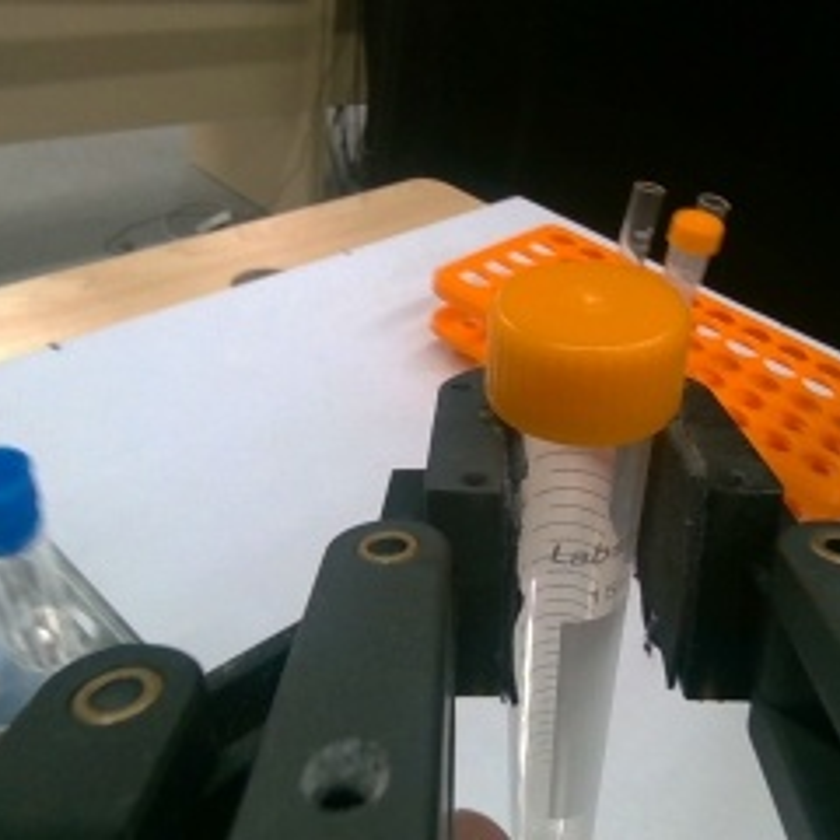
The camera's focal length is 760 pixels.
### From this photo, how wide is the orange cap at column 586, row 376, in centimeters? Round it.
2 centimeters

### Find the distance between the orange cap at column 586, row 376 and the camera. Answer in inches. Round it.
3 inches

